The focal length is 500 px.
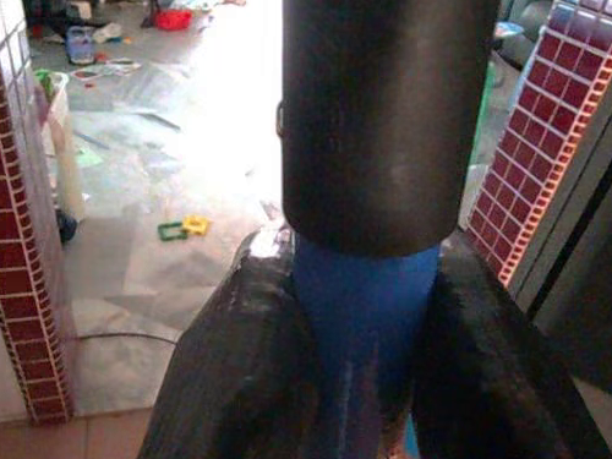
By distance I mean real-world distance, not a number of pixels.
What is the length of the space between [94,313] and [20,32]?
23.86 inches

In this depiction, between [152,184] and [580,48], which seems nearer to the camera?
[580,48]

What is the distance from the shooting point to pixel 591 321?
0.99 metres

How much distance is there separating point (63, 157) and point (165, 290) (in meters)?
0.38

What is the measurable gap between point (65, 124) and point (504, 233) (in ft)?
3.11

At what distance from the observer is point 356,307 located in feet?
0.21

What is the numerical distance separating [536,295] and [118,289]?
2.880 ft

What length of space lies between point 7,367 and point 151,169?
80.6 cm

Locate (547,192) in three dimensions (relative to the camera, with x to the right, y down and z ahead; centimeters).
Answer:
(41.3, -6.4, 84.8)

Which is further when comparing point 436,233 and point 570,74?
point 570,74

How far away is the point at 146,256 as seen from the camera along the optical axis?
1.16m

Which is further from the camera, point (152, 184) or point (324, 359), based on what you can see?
point (152, 184)

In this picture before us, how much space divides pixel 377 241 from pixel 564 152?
0.86m

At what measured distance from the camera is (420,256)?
0.210 feet

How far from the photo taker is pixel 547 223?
2.939ft

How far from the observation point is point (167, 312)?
1.04 metres

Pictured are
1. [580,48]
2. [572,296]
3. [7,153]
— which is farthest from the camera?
[572,296]

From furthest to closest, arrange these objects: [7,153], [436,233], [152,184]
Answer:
[152,184] → [7,153] → [436,233]

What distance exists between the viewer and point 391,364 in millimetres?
72

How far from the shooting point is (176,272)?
113.9 cm

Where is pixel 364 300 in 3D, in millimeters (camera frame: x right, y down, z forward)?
(7, 9, 64)

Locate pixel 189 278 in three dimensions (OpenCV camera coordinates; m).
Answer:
(-0.268, 0.110, 1.131)

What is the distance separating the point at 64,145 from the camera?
107.8 centimetres
